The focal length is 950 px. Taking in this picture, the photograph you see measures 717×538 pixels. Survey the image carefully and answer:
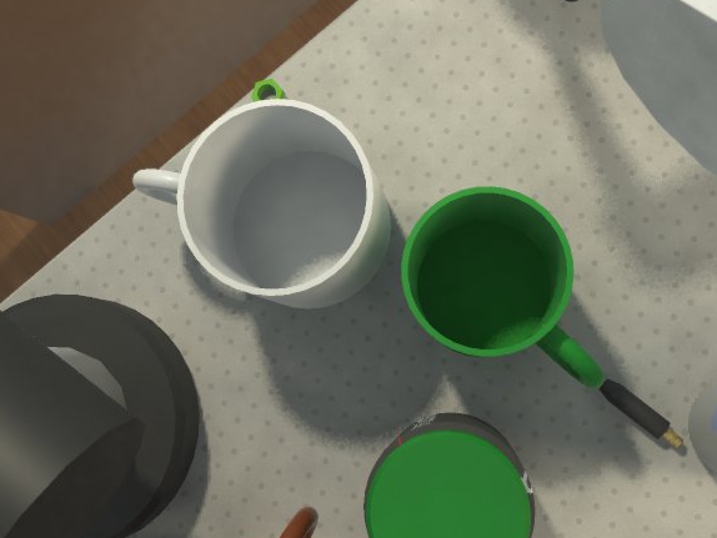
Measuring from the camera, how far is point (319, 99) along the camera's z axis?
21.25 inches

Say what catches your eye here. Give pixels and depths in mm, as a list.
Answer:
- mug [279,204]: 532 mm

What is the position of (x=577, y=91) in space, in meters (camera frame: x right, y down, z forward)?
(0.121, -0.098, 0.524)

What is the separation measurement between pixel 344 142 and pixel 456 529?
19.2 centimetres

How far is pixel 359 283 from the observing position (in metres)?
0.51

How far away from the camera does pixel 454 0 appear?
53.7cm

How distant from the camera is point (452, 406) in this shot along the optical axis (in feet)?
1.69

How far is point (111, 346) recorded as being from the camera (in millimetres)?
503

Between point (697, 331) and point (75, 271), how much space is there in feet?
1.14

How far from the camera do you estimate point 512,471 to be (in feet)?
1.31

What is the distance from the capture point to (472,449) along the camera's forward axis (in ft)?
1.32

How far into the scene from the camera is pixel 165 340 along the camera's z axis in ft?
1.70

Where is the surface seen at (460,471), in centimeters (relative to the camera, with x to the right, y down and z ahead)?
(4.3, 8.5, 40.1)
